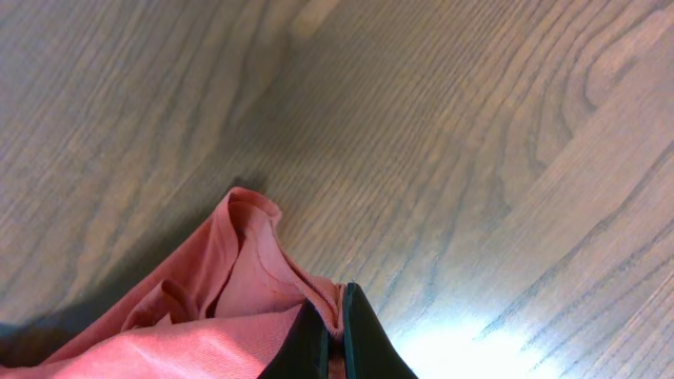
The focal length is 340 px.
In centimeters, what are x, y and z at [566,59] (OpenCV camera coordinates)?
(15.3, -8.5, 22.3)

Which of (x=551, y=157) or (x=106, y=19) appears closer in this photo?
(x=551, y=157)

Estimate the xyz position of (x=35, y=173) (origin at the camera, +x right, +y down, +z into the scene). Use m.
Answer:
(-0.218, -0.011, 0.247)

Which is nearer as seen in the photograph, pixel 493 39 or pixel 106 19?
pixel 493 39

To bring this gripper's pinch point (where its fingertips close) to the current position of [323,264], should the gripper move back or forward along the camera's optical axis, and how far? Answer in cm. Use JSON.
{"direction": "forward", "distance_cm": 13.2}

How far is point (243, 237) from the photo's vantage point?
8.64 inches

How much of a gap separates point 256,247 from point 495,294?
0.508 feet

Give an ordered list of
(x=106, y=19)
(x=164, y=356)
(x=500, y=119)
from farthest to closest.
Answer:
1. (x=106, y=19)
2. (x=500, y=119)
3. (x=164, y=356)

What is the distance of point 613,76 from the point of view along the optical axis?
0.722 ft

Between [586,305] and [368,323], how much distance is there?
0.211 meters

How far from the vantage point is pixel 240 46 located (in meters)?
0.241

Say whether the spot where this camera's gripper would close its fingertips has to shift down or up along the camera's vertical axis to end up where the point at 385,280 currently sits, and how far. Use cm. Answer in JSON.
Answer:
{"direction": "down", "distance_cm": 2.6}

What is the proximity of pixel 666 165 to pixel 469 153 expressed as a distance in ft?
0.400

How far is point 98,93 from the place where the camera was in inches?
9.74

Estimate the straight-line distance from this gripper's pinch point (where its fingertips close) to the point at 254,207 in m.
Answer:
0.139

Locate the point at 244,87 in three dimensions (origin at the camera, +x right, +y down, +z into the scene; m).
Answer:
(-0.062, -0.070, 0.239)

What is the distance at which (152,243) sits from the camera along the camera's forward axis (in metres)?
0.237

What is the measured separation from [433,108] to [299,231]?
0.121m

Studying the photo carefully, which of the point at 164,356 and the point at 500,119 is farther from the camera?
the point at 500,119

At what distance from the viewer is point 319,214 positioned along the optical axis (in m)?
0.229

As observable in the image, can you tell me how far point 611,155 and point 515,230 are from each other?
7.8 cm

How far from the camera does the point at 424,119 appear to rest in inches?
8.96

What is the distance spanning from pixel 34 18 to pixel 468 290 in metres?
0.368

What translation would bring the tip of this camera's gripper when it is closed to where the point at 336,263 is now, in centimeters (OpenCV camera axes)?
(0.2, 1.5, 13.1)

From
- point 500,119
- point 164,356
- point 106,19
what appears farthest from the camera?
point 106,19

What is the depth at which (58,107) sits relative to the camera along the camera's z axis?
24.9 centimetres

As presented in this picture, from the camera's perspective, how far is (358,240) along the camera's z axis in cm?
22.6
